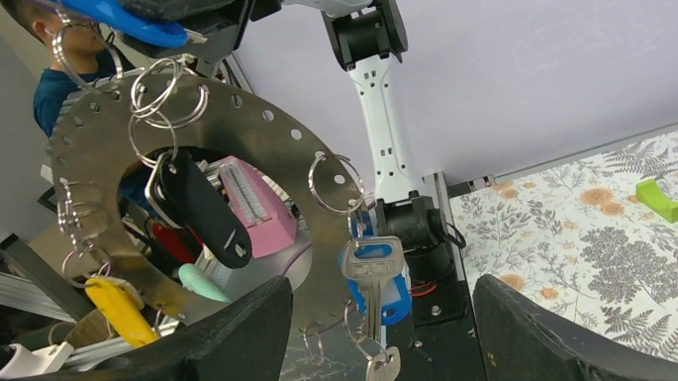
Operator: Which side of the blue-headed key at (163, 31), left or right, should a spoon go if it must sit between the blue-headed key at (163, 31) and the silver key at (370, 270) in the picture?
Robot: Right
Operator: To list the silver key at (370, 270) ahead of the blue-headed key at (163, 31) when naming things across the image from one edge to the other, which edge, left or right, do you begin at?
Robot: Right
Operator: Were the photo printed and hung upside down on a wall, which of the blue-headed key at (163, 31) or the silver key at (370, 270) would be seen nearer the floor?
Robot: The blue-headed key
